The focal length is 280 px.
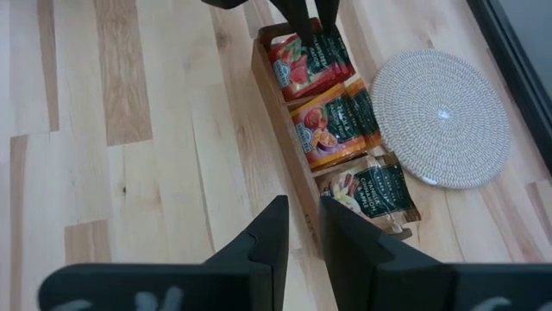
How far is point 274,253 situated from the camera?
0.06 m

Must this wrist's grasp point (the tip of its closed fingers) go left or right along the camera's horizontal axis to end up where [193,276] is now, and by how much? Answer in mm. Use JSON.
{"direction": "left", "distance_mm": 21}

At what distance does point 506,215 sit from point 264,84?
0.34m

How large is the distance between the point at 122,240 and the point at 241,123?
17.0 cm

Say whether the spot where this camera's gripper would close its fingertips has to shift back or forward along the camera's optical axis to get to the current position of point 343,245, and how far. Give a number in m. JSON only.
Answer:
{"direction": "back", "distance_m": 0.032}

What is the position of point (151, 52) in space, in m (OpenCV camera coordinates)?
(-0.148, -0.124, 0.329)

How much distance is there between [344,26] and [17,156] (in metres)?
0.41

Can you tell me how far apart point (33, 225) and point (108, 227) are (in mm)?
66

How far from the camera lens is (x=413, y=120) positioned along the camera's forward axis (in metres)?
0.35

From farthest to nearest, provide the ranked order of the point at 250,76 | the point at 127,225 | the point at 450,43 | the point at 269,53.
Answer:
the point at 450,43
the point at 250,76
the point at 269,53
the point at 127,225

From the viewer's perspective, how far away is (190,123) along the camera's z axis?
0.31 metres

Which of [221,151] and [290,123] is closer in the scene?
[290,123]

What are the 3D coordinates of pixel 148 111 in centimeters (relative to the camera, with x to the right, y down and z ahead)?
(-14.2, -5.1, 30.9)

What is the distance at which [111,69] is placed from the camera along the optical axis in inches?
12.40

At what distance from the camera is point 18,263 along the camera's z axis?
251mm

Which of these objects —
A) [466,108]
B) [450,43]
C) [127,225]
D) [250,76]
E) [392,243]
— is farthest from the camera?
[450,43]

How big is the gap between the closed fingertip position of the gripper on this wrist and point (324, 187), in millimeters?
177

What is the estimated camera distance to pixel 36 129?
285 millimetres

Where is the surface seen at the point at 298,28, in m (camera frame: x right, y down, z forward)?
(0.021, -0.123, 0.269)

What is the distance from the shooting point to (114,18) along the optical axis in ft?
1.09

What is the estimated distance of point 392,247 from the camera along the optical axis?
0.216 feet

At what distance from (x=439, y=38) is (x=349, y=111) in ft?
0.83

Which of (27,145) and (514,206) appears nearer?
(27,145)

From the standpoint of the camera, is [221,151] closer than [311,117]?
No

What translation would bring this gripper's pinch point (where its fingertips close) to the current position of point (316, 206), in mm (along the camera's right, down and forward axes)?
(27, 29, 161)

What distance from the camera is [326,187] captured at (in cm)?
28.1

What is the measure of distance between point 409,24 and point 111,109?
1.352 ft
